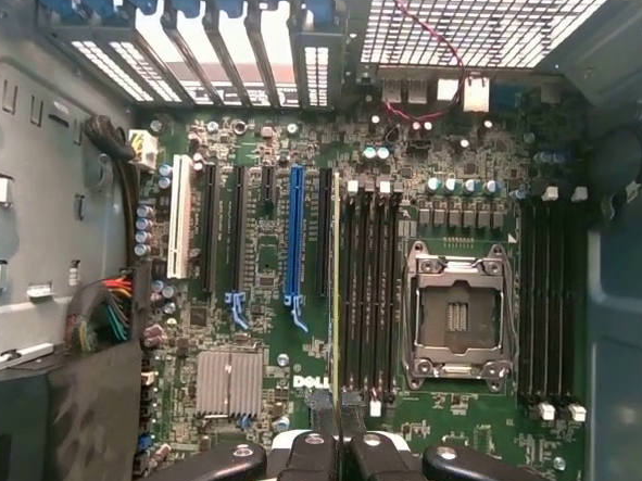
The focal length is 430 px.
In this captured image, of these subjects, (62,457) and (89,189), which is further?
(89,189)

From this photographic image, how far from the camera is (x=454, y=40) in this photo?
0.24 metres

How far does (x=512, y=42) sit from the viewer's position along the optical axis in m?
0.24

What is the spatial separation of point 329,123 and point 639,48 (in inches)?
7.13

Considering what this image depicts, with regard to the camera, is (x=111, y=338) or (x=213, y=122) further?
(x=213, y=122)

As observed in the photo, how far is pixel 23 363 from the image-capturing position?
19.8 centimetres

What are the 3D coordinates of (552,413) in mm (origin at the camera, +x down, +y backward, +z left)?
(114, -282, -152)

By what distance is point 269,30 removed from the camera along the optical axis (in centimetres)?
20.6

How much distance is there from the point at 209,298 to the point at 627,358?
0.27 meters

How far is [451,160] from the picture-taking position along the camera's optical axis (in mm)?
310

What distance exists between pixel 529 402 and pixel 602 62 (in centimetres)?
21.4

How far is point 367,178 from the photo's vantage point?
12.16 inches

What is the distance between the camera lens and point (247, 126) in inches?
12.25

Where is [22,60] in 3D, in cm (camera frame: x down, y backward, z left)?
(-8.5, -19.7, 14.1)

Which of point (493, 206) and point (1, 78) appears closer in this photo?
point (1, 78)

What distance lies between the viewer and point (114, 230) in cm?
29.0

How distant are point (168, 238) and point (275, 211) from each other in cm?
7.9

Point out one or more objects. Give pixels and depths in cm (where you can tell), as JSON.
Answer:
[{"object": "empty processor socket", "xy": [454, 317], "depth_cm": 30.1}, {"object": "ram", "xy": [336, 279]}]
